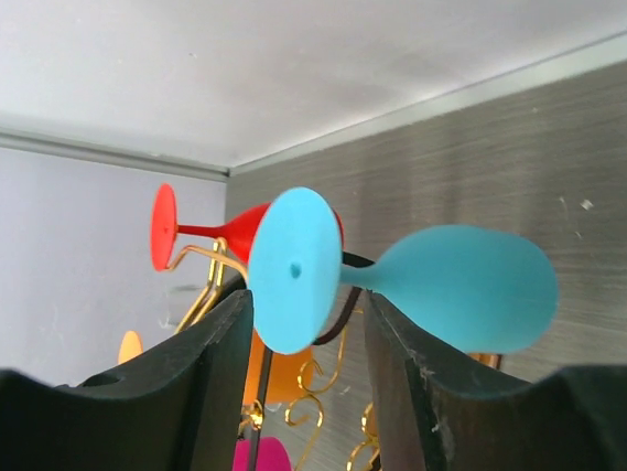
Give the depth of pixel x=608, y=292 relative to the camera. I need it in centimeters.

Roughly 31.7 cm.

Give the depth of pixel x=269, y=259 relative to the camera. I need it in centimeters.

Roughly 20.9 cm.

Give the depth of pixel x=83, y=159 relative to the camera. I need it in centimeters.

Roughly 81.3 cm.

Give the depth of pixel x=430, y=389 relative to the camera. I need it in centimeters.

Roughly 6.6 cm.

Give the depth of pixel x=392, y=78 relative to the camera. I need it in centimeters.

Roughly 44.9 cm.

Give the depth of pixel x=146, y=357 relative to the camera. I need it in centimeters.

Roughly 8.7 cm.

